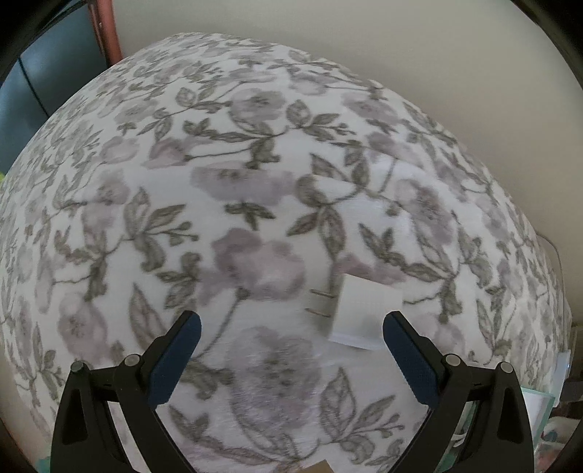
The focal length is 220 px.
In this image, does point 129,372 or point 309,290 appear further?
point 309,290

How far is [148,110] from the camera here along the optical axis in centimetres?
19.8

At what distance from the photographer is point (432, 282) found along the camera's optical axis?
0.157 m

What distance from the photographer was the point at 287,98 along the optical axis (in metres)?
0.215

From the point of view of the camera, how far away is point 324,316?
0.467 ft

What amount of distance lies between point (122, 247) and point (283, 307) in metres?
0.135

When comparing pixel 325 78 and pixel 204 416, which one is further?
pixel 325 78

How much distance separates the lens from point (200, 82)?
0.221 m

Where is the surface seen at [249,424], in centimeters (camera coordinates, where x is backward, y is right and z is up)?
(-11.3, -2.7, -11.5)

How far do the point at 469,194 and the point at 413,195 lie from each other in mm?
101

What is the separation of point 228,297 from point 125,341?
89 millimetres

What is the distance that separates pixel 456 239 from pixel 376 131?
142mm

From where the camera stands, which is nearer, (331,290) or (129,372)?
(129,372)

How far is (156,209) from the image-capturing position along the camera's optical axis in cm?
15.4

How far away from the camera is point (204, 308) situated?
0.447ft

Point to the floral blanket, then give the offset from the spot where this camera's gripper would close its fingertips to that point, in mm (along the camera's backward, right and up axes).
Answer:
[225,189], offset (-26, -47, 80)

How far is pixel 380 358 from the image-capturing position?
0.445 ft

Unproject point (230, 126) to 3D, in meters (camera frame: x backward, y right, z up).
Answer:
(-0.192, -0.059, 0.123)
